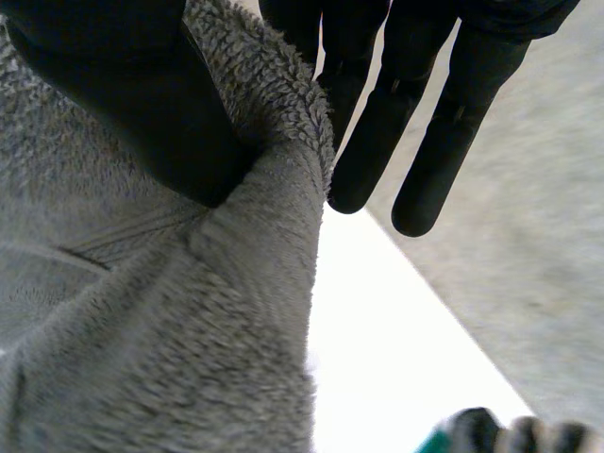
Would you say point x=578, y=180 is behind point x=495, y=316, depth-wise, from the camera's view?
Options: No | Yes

No

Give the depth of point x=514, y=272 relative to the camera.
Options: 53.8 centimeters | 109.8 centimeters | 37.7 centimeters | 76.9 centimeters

53.8 centimeters

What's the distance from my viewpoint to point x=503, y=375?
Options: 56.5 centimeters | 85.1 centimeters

56.5 centimeters

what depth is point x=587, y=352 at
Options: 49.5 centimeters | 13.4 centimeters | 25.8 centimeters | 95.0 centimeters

49.5 centimeters

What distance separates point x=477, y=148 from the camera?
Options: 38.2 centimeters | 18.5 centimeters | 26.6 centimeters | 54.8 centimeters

54.8 centimeters

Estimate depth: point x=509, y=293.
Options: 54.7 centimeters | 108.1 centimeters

54.7 centimeters

